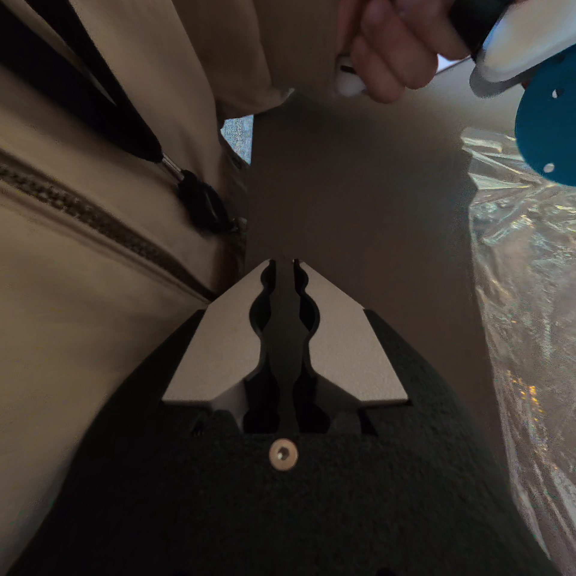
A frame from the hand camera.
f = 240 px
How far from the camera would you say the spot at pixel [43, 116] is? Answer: 6.8 cm
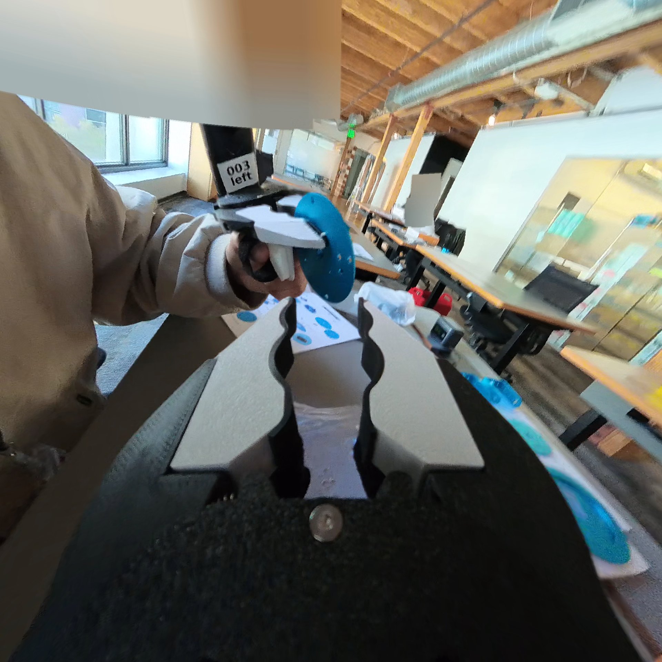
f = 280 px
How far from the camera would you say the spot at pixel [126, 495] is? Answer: 5.7 cm
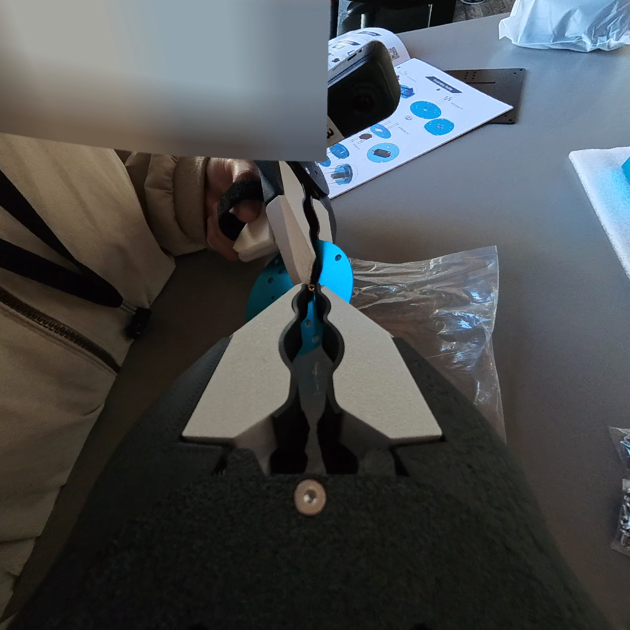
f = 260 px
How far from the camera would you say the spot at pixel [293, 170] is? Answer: 19.8 cm
